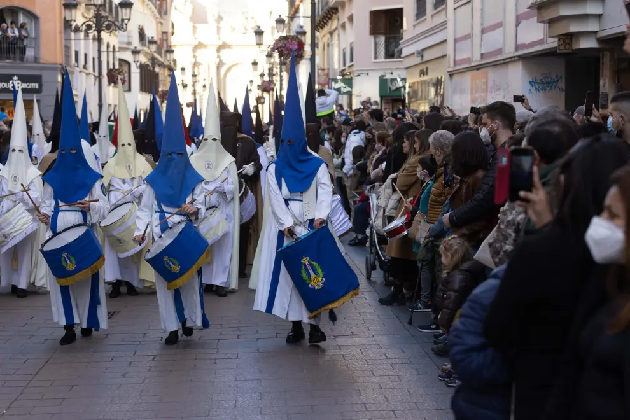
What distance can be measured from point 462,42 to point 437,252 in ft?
45.3

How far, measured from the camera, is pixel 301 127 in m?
8.17

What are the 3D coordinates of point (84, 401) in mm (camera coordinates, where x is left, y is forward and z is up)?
(1562, 6336, -1303)

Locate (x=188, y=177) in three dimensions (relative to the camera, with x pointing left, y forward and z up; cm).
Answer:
(115, 845, 30)

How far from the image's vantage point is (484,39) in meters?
18.9

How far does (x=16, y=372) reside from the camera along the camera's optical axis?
7148 mm

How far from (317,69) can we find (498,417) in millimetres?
40305

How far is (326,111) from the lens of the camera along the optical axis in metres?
16.4

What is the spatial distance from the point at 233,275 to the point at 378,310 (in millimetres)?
1858

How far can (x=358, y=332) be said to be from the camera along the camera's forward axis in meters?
8.49

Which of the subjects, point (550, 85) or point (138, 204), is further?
point (550, 85)

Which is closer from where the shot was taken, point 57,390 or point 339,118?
point 57,390

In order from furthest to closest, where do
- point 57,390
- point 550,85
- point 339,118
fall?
1. point 339,118
2. point 550,85
3. point 57,390

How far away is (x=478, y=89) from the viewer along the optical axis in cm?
1945

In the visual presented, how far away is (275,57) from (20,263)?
115ft

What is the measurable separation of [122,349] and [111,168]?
3258mm

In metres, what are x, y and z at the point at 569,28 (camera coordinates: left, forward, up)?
(-3.58, 13.16, 2.55)

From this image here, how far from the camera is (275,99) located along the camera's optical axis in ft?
42.1

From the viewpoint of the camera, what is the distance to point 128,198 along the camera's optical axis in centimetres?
1043

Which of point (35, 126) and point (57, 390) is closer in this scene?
point (57, 390)

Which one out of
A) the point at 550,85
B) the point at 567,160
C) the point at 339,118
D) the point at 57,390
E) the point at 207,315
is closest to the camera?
the point at 567,160

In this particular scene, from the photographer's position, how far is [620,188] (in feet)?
9.20

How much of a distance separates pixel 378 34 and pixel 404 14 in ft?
23.0
